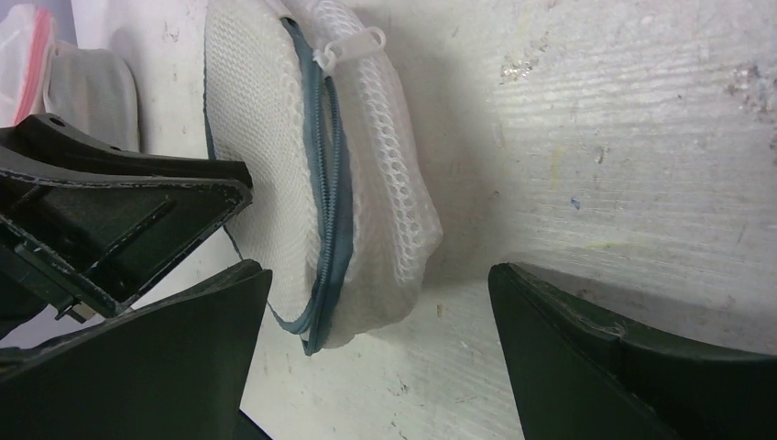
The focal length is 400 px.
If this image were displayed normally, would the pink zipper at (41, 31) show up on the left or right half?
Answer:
left
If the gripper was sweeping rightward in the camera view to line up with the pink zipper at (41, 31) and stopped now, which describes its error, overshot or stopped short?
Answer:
overshot
